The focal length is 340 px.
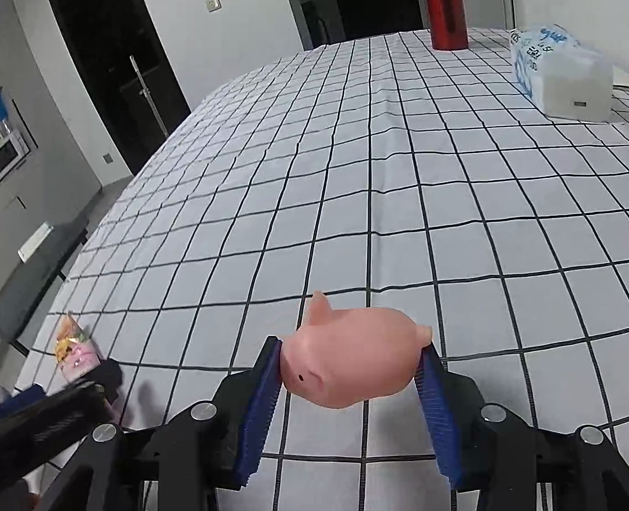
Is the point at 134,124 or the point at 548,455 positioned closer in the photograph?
the point at 548,455

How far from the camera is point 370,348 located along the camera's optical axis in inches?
3.75

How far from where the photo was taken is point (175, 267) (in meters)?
0.266

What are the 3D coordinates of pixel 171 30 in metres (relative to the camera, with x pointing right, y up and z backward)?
(-0.973, 1.470, -1.743)

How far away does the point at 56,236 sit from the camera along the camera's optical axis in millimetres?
1368

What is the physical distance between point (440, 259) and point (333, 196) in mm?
107

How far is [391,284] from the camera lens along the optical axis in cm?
18.8

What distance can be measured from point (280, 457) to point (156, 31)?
2.500 meters

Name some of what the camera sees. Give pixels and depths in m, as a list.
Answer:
- wrapper [77, 348]: 0.216 m
- tissue pack [558, 68]: 0.234 m
- pink toy pig [355, 362]: 0.093 m
- red bottle [444, 15]: 0.477 m

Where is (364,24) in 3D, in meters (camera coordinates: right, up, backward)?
(0.430, 2.286, -2.785)

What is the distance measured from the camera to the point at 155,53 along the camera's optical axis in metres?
2.032

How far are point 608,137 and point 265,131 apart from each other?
0.399 meters

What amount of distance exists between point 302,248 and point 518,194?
6.22 inches

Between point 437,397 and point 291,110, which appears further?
point 291,110

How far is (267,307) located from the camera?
205 millimetres

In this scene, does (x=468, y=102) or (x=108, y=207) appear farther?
(x=108, y=207)

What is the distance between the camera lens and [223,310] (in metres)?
0.214

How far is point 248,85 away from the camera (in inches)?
25.66
